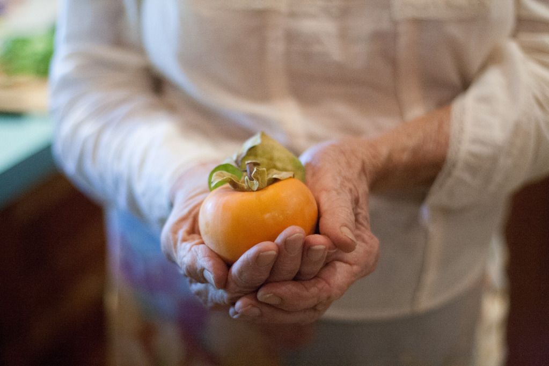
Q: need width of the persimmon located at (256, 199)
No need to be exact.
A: 8 centimeters
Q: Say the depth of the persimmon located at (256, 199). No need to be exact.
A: 46 centimeters
